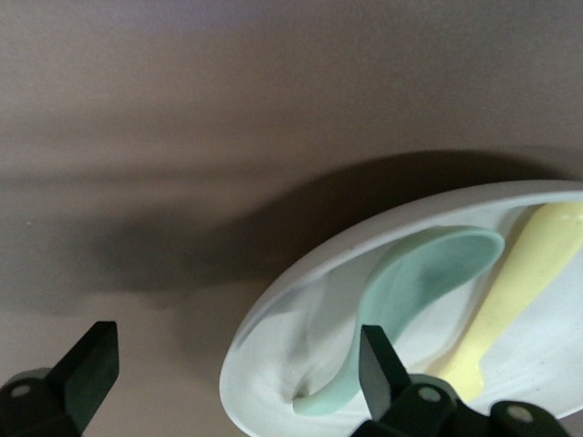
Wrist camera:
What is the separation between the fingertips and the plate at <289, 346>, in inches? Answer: 1.3 inches
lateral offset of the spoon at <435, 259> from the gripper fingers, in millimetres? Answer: right 72 millimetres
